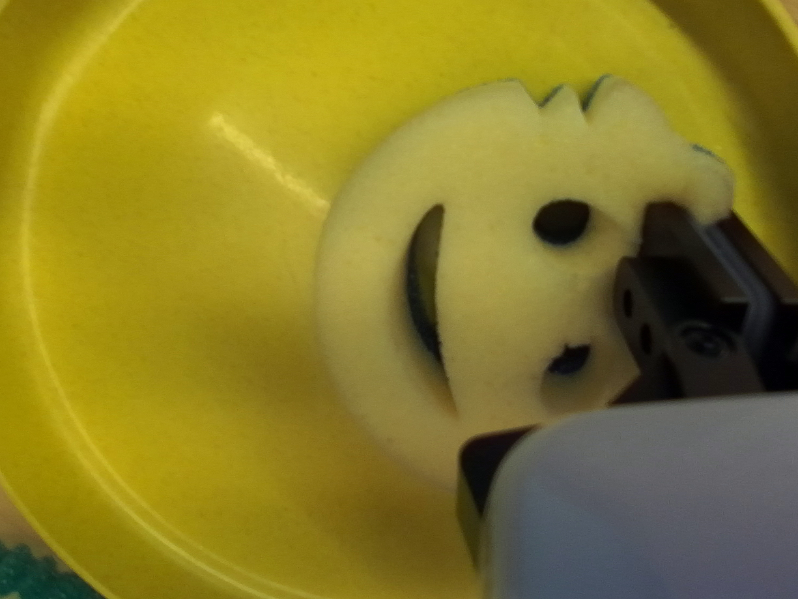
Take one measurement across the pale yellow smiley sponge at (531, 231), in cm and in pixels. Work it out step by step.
True span ≈ 10.7 cm
Endpoints: (361, 426), (649, 98)
Span in pixels = sqrt((649 - 361)^2 + (426 - 98)^2) = 436 px
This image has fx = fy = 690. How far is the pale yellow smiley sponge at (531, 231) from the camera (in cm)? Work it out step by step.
Distance from the camera = focal length * true span / span in pixels = 690 * 10.7 / 436 = 16.9 cm
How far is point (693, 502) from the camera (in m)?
0.067
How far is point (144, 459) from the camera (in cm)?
23.0
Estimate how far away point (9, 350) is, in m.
0.217
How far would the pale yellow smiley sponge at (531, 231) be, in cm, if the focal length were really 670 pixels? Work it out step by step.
Distance from the camera = focal length * true span / span in pixels = 670 * 10.7 / 436 = 16.4 cm
